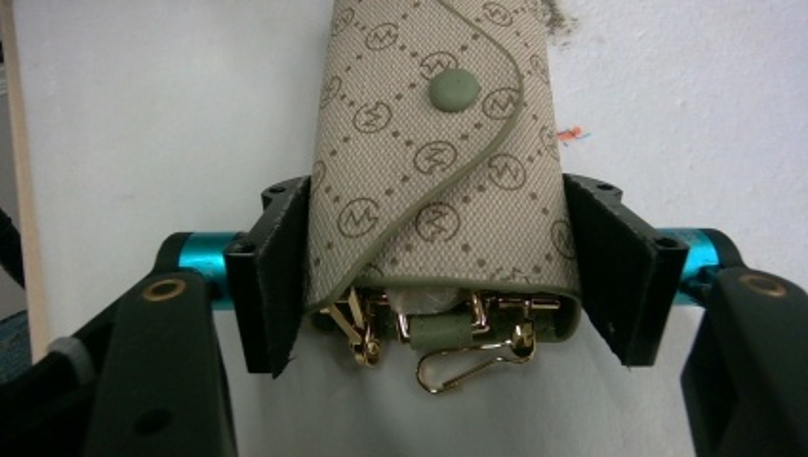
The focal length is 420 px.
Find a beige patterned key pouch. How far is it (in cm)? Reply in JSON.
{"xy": [439, 221], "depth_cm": 7.2}
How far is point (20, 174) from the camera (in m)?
0.12
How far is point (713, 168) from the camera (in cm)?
11.9
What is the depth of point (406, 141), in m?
0.08
